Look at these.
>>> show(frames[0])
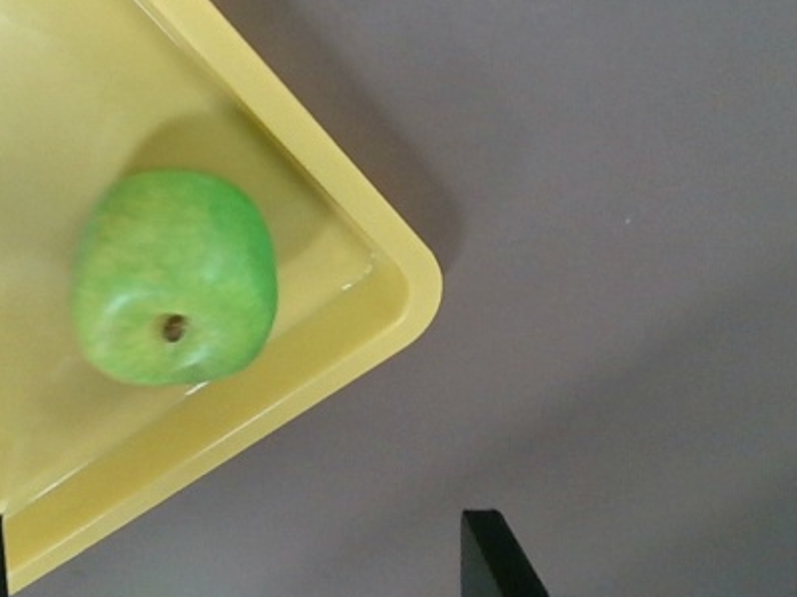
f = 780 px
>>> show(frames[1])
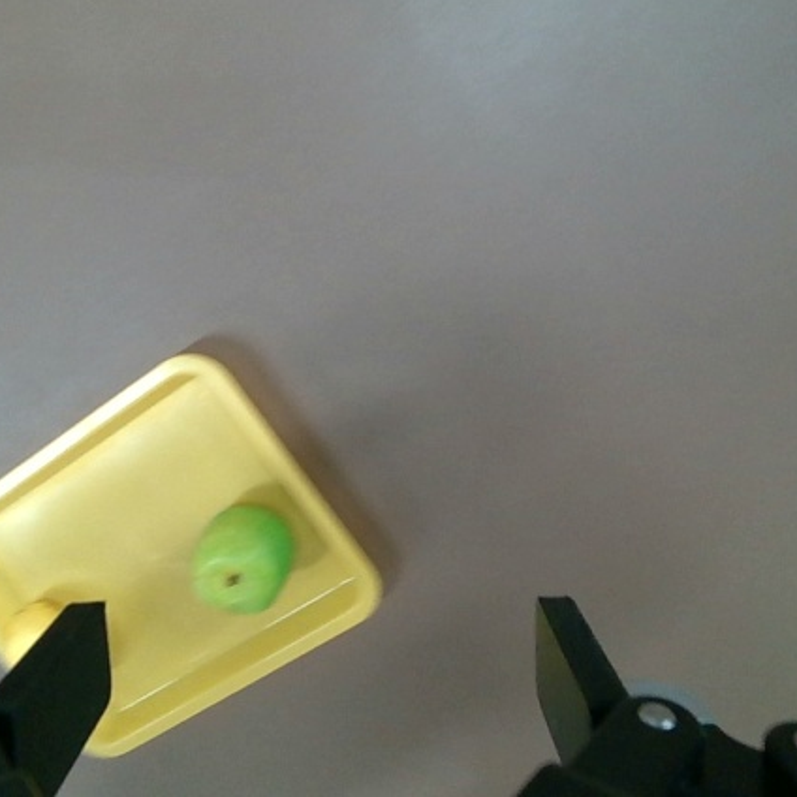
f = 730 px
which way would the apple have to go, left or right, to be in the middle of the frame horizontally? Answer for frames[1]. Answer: right
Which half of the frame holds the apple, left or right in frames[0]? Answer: left
